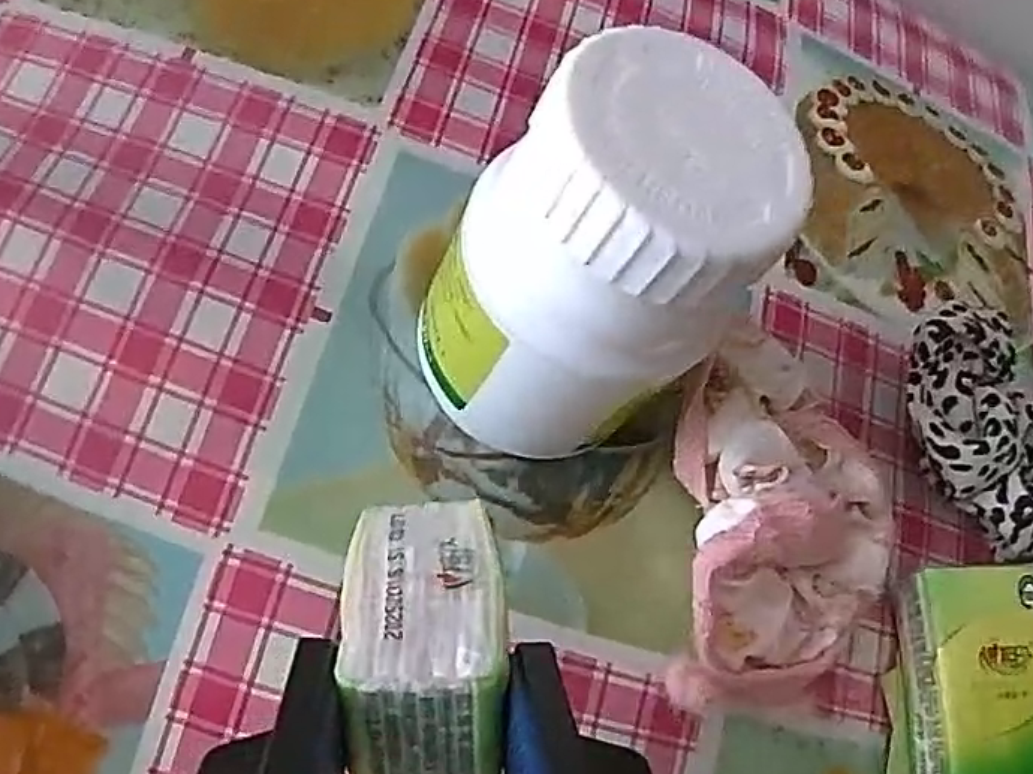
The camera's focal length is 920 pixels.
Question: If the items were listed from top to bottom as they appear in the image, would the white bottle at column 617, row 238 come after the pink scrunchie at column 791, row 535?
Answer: no

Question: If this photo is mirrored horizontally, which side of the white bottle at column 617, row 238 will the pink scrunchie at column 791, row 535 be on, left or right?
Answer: left

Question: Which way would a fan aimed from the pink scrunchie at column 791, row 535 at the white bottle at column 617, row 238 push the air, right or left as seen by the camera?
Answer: left

